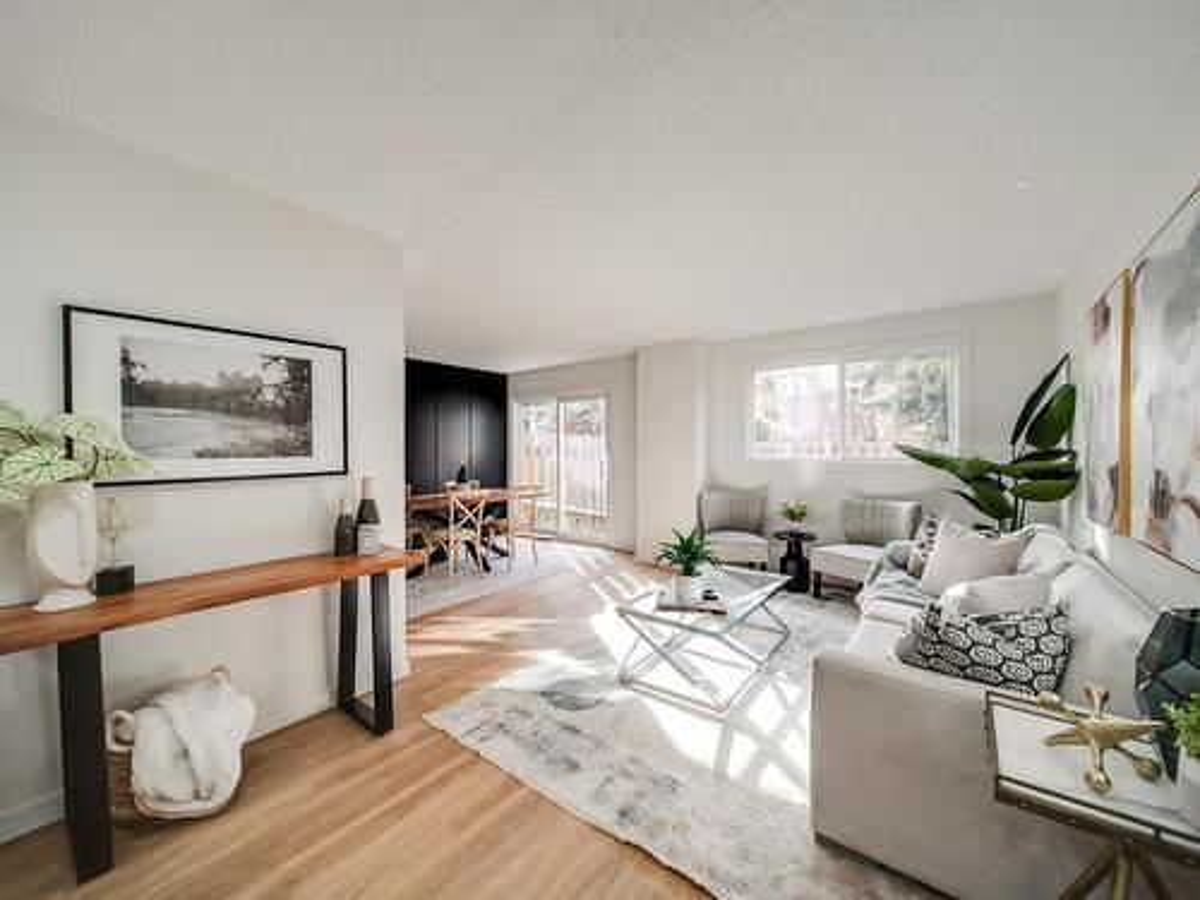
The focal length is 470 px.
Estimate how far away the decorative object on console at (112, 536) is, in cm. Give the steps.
Endpoints: (114, 496), (114, 595)
True size: about 34.7 cm
Size in pixels = 595 - 496 = 99 px
Distance = focal length * true size / size in pixels = 470 * 34.7 / 99 = 164.7 cm
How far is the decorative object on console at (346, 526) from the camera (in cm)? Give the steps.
Endpoints: (345, 497), (344, 556)
True size: about 27.4 cm
Size in pixels = sqrt((345 - 344)^2 + (556 - 497)^2) = 59 px
Distance = focal length * true size / size in pixels = 470 * 27.4 / 59 = 218.3 cm
